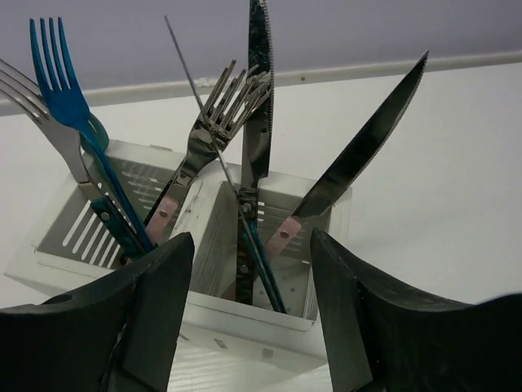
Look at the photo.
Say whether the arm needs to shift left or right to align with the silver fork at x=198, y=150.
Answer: left
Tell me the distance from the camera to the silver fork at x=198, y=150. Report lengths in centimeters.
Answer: ~20.2 centimetres
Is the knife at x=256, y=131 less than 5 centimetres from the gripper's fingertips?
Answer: nope
